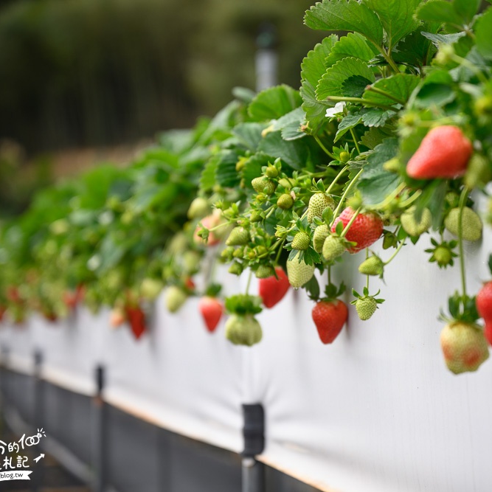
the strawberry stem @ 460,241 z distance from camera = 70 cm
